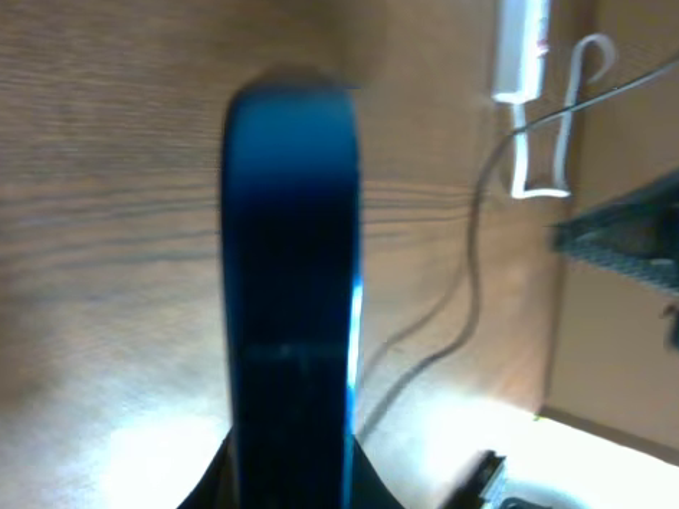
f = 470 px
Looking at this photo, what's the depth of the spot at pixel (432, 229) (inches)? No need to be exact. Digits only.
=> 15
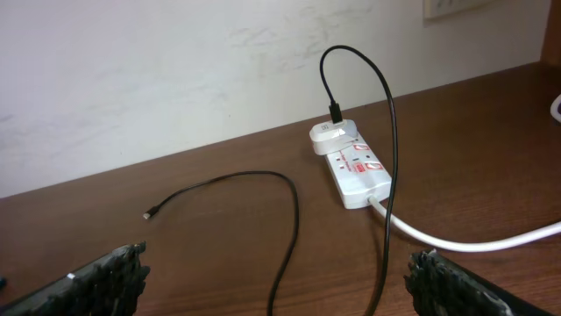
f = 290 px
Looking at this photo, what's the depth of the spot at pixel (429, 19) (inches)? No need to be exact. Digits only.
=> 21
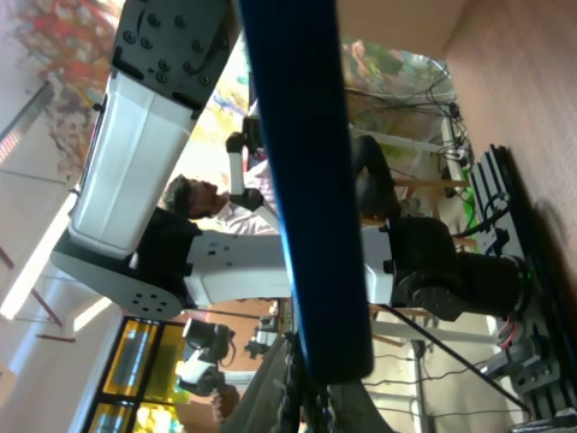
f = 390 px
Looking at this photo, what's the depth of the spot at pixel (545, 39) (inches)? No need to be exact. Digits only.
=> 18
